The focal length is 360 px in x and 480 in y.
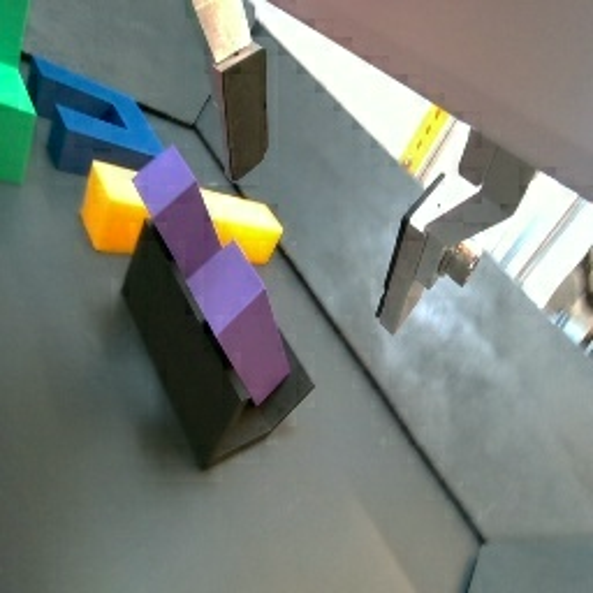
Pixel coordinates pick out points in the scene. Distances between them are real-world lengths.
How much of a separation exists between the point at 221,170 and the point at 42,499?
425mm

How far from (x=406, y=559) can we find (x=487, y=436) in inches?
6.24

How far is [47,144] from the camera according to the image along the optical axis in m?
0.315

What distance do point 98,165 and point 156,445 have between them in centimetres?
16.8

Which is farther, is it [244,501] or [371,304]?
[371,304]

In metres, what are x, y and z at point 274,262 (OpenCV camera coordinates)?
(-0.018, -0.033, 0.445)

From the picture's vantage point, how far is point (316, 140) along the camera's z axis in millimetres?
533

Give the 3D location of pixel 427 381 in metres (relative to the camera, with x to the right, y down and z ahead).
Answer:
(0.149, 0.067, 0.391)

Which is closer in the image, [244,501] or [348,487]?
[244,501]

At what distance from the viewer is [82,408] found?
0.627 feet

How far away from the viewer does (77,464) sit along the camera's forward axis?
173mm

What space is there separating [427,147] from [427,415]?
31.2 centimetres

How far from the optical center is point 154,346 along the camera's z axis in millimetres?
237

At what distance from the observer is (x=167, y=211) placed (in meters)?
0.207

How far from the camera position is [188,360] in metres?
0.216

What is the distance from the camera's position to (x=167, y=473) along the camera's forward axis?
0.198 m

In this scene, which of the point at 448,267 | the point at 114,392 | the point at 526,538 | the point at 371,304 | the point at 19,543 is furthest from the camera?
the point at 371,304

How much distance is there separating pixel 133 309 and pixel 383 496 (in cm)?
22.2

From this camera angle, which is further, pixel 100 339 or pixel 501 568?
pixel 501 568

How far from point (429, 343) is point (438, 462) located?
0.097 m

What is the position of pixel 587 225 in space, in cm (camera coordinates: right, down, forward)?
(37.5, -6.9, 45.2)

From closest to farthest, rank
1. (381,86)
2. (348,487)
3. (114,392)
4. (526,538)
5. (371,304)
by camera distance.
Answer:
1. (114,392)
2. (348,487)
3. (526,538)
4. (371,304)
5. (381,86)

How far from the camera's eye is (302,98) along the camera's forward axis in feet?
1.865
